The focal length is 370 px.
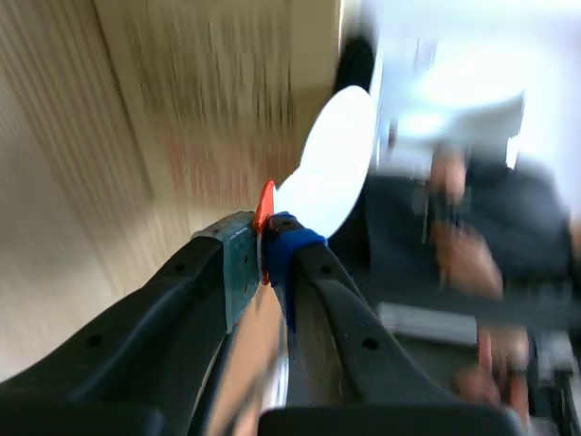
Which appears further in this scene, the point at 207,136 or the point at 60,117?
the point at 207,136

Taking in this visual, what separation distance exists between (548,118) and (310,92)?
2.77 meters

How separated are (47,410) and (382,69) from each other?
279.1 cm

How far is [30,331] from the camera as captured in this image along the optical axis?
0.489ft

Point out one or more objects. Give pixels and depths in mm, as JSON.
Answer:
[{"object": "white paddle", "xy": [331, 163], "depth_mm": 178}]

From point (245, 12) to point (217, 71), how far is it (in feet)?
0.09

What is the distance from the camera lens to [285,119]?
163 mm

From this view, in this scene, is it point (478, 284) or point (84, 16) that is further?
point (478, 284)

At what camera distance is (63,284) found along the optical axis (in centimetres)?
16.3

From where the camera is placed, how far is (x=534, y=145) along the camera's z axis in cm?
234.3

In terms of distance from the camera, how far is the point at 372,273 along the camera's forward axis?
84.7cm

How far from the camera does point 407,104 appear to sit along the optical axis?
8.485 ft

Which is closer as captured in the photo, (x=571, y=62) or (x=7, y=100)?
(x=7, y=100)

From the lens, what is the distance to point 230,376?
1.416 ft

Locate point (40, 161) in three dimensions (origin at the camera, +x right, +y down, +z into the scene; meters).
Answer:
(-0.095, -0.022, 0.142)

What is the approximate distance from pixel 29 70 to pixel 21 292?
82 mm

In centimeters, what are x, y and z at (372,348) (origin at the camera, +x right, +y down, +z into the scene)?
(1.4, 2.2, 6.2)

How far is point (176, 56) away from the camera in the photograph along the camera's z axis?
158 millimetres
